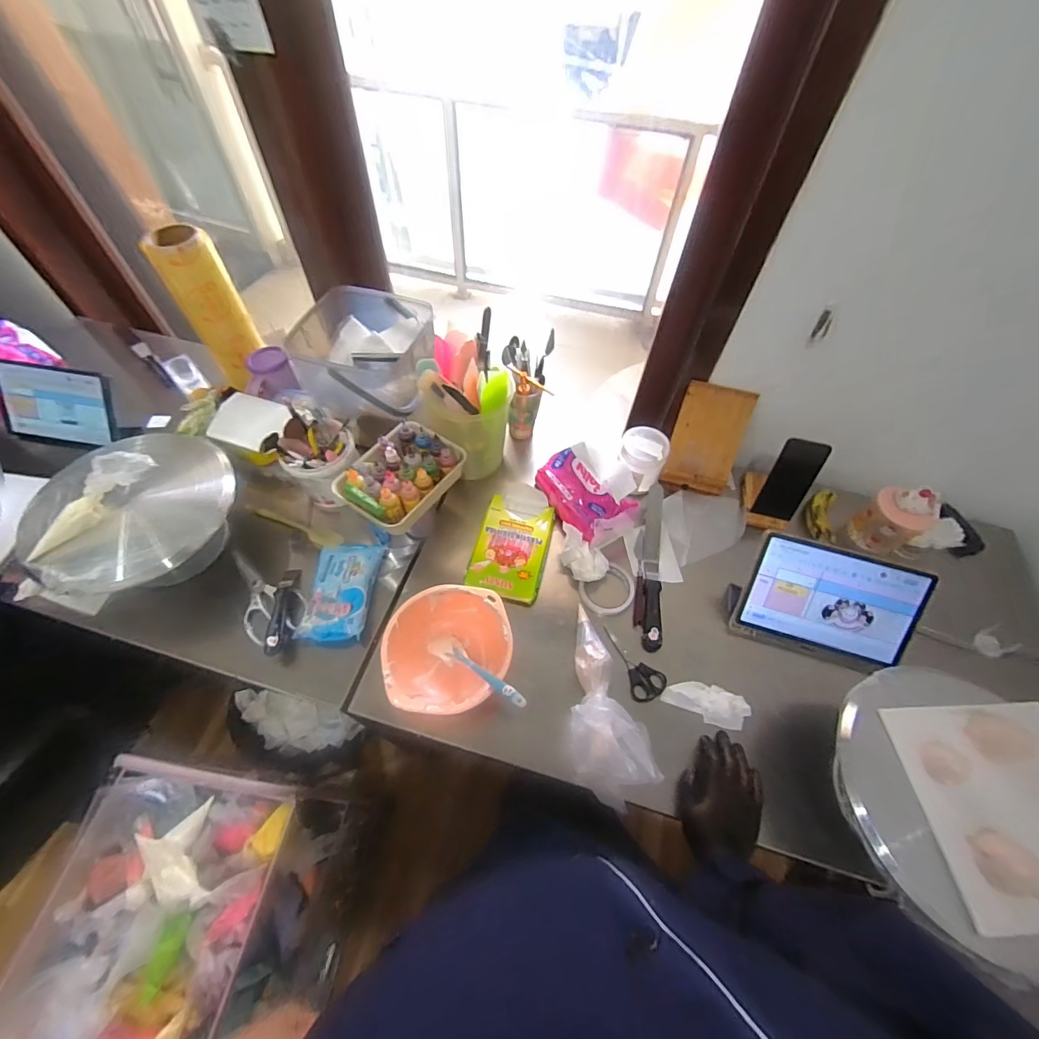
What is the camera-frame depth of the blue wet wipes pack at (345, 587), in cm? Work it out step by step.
Edge pixels: (353, 544), (324, 646)
True span parallel to the image plane ≈ 18.1 cm
Span in the image = √((353 − 324)² + (646 − 544)²) = 106 px
Focal length ≈ 450 px
Distance from the camera = focal length × true span / span in the image = 450 × 18.1 / 106 = 76.8 cm
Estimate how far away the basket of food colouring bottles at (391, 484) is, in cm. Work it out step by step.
Edge pixels: (362, 516), (445, 439)
True span parallel to the image plane ≈ 19.7 cm
Span in the image = √((445 − 362)² + (516 − 439)²) = 113 px
Distance from the camera = focal length × true span / span in the image = 450 × 19.7 / 113 = 78.5 cm
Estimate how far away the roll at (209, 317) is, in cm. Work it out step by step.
Edge pixels: (147, 233), (246, 386)
True span parallel to the image plane ≈ 37.0 cm
Span in the image = √((246 − 147)² + (386 − 233)²) = 182 px
Distance from the camera = focal length × true span / span in the image = 450 × 37.0 / 182 = 91.5 cm
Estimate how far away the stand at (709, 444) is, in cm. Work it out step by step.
Edge pixels: (725, 386), (690, 490)
True span parallel to the image plane ≈ 21.5 cm
Span in the image = √((725 − 690)² + (490 − 386)²) = 110 px
Distance from the camera = focal length × true span / span in the image = 450 × 21.5 / 110 = 88.0 cm
